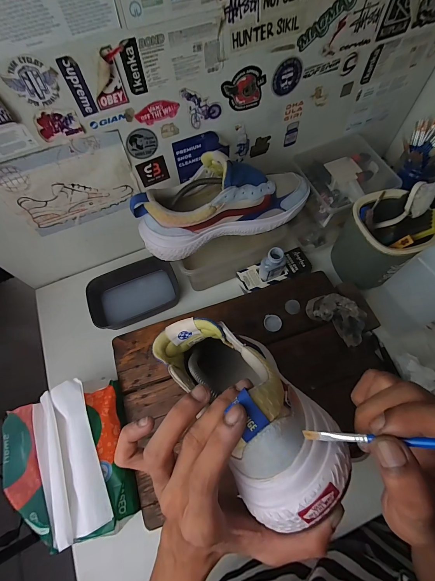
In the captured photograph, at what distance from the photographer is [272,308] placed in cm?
49.6

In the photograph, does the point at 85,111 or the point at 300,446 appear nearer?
the point at 300,446

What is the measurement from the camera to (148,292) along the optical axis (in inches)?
22.49

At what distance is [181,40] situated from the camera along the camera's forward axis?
1.085ft

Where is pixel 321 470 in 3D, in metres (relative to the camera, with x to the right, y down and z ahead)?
(0.071, 0.123, 0.187)

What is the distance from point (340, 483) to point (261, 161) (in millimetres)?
523

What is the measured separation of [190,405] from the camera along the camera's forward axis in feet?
0.626

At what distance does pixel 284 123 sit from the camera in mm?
494

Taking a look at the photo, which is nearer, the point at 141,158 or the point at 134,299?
the point at 141,158

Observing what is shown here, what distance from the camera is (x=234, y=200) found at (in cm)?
41.8

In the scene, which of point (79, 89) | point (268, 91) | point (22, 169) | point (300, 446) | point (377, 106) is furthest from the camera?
point (377, 106)

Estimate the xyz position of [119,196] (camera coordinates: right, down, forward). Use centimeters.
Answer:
(-17.1, -16.4, 48.0)

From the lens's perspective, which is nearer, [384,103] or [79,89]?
[79,89]

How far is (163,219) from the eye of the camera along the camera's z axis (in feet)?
1.319

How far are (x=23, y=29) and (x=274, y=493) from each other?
0.470 m

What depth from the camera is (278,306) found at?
19.57 inches

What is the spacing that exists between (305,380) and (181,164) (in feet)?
1.380

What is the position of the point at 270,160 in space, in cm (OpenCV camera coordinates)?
(10.5, -25.9, 54.7)

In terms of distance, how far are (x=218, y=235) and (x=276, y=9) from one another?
11.60 inches

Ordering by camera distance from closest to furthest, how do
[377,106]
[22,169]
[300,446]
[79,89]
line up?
1. [300,446]
2. [79,89]
3. [22,169]
4. [377,106]

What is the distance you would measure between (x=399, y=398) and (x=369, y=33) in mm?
532

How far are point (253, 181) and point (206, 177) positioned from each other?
75mm

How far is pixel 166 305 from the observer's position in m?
0.550
